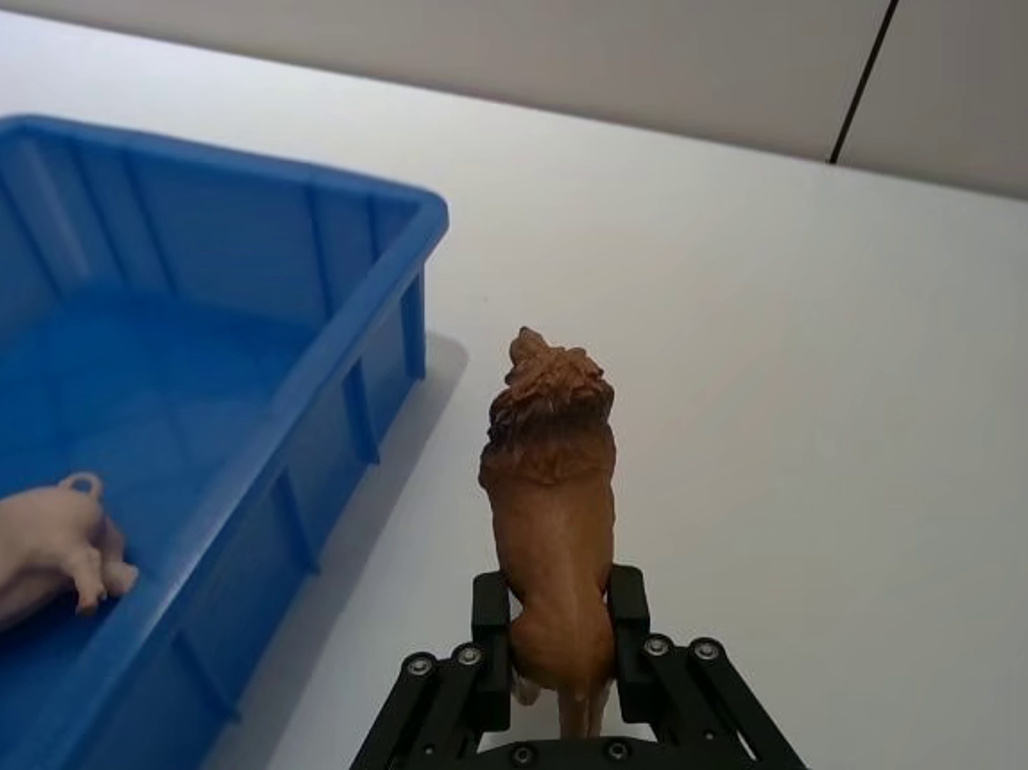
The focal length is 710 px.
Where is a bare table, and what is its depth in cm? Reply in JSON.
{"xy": [864, 305], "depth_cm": 34.6}
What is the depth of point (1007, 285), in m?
0.364
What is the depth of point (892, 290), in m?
0.356
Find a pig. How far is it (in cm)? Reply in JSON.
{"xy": [31, 556], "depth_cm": 19.1}
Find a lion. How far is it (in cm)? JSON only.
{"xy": [550, 468], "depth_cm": 16.7}
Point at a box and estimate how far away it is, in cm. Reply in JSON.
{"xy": [353, 366], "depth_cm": 21.0}
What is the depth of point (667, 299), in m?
0.338
